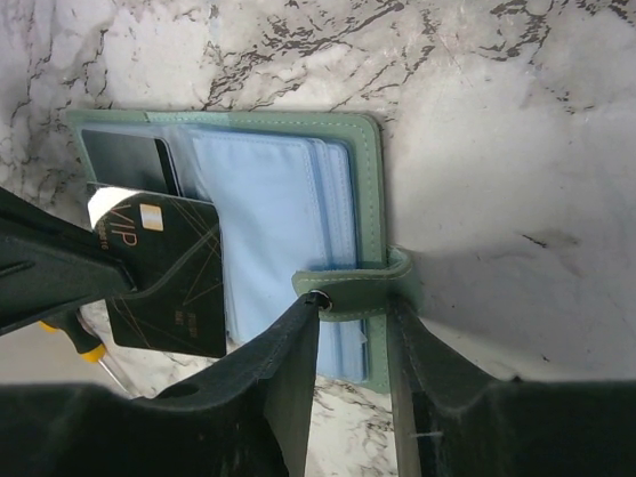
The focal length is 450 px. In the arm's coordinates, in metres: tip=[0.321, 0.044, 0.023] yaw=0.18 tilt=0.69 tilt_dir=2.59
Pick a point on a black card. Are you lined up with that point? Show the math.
Black card: pixel (166, 236)
Going straight down, the gripper lands at: (353, 303)
Error right in the picture ~ -0.085 m
Error up in the picture ~ 0.010 m
Picture right, in the arm's axes = (cos(yaw), sin(yaw)) = (cos(0.18), sin(0.18)) = (0.984, 0.179)
Picture up, in the arm's axes = (-sin(yaw), cos(yaw)) = (-0.179, 0.984)
Move = error right * picture right + error up * picture up = -0.085 * (0.984, 0.179) + 0.010 * (-0.179, 0.984) = (-0.085, -0.005) m
New position = tip + move = (0.321, 0.044) + (-0.085, -0.005) = (0.236, 0.039) m
Length of the move = sqrt((-0.085)**2 + (-0.005)**2) = 0.085 m
Lined up (within 0.02 m)? 0.085 >= 0.02, so no
